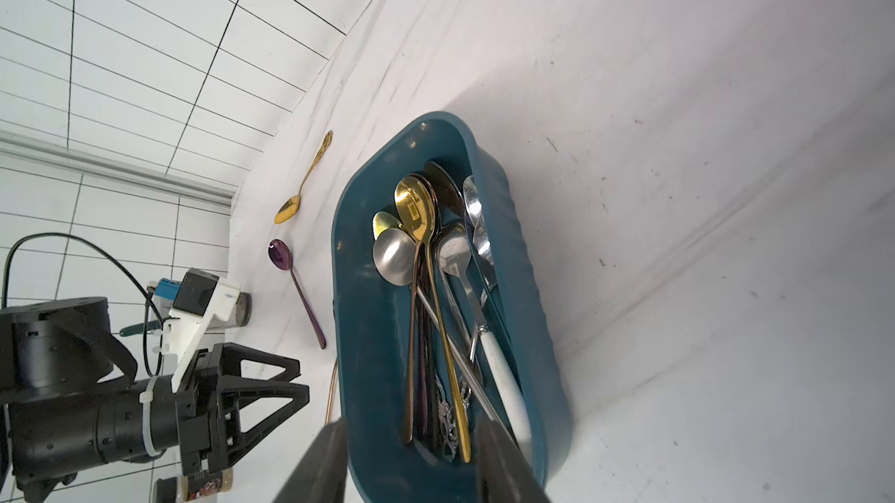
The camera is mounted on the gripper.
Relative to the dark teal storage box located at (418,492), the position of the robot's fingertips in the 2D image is higher.
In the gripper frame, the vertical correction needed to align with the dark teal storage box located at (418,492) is 165 mm down.
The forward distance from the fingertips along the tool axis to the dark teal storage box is 80 mm.
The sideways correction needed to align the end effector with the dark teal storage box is 5 mm to the right.
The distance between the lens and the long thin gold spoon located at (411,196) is 290 mm.
